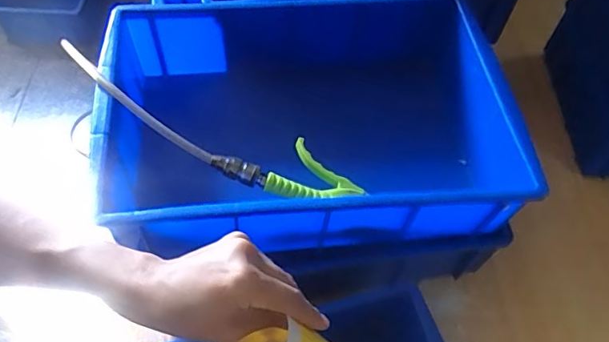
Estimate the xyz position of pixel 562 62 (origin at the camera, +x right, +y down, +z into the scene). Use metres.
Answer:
(0.404, -0.170, 0.760)

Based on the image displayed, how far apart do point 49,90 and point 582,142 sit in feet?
5.203

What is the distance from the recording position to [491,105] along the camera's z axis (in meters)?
0.494

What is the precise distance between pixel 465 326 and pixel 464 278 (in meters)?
0.056

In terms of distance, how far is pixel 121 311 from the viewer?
324 millimetres

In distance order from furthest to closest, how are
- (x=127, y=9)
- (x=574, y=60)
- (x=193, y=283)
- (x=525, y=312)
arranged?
(x=574, y=60), (x=525, y=312), (x=127, y=9), (x=193, y=283)

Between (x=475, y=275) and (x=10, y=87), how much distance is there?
1630 millimetres

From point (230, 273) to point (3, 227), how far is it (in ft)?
0.574

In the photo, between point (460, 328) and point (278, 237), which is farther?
point (460, 328)

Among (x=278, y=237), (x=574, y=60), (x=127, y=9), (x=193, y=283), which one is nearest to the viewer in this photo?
(x=193, y=283)

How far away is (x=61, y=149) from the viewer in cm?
155.0

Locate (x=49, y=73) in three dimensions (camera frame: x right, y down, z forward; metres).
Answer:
(-0.911, -0.348, 1.689)

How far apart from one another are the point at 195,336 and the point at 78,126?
1.440 meters

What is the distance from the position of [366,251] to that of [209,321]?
222mm

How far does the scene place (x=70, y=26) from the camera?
1.618 m

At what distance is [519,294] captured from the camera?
0.576 meters

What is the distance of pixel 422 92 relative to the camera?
1.920 ft

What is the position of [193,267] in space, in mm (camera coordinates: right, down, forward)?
(-74, 65, 316)

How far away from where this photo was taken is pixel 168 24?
1.749ft

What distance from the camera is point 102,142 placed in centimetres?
42.8

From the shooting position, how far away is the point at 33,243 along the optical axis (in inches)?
13.19

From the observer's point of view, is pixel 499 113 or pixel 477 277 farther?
pixel 477 277
